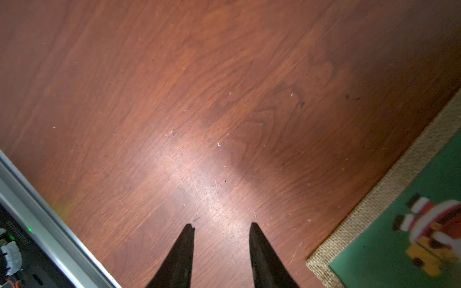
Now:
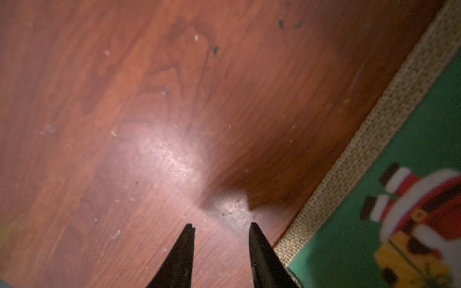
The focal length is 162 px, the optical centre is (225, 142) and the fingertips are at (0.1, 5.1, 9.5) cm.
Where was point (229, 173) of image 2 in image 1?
[295, 184]
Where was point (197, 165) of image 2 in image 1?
[274, 175]
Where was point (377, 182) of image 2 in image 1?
[404, 206]
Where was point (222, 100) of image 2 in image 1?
[300, 135]
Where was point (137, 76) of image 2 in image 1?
[246, 111]
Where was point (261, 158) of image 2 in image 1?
[320, 177]
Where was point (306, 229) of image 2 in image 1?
[347, 234]
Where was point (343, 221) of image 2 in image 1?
[378, 230]
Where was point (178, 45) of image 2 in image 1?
[279, 97]
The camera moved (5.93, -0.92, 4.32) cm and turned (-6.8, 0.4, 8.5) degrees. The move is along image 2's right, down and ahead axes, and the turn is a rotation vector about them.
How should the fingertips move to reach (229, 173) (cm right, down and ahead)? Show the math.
Match in image 1: (295, 184)
Lens distortion: small
Without the rotation = (295, 184) rotated by (6.8, -0.4, -8.5) degrees = (296, 154)
Parallax in x = 296 - 229 = 67 px
Pixels from centre = 296 - 225 = 71 px
Depth = (focal length × move right - pixels from centre × move ahead) / parallax = (162 × 5.93 - 71 × 4.32) / 67 = (960.66 - 306.72) / 67 = 653.94 / 67 = 9.8 cm
Right of the camera ≈ 0.3 cm
Down from the camera ≈ 1.7 cm
Offset = (right, down, depth) - fingertips = (0.3, 1.7, 9.8) - (0.1, 5.1, 9.5) = (0.2, -3.4, 0.3) cm
If I closed now, would that point be between the fingertips? no
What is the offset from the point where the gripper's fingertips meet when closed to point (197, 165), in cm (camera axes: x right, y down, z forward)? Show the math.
Match in image 1: (274, 175)
Lens distortion: small
Without the rotation = (274, 175) rotated by (6.8, -0.4, -8.5) degrees = (275, 148)
Parallax in x = 275 - 197 = 78 px
Pixels from centre = 275 - 225 = 50 px
Depth = (focal length × move right - pixels from centre × move ahead) / parallax = (162 × 5.93 - 50 × 4.32) / 78 = (960.66 - 216) / 78 = 744.66 / 78 = 9.5 cm
Right of the camera = (x - centre x) × depth / focal length = (197 - 225) × 9.5 / 162 = -1.6 cm
Down from the camera = (y - centre y) × depth / focal length = (165 - 142) × 9.5 / 162 = 1.3 cm
Offset = (right, down, depth) - fingertips = (-1.6, 1.3, 9.5) - (0.1, 5.1, 9.5) = (-1.7, -3.8, 0.0) cm
If I closed now, would that point be between the fingertips? no
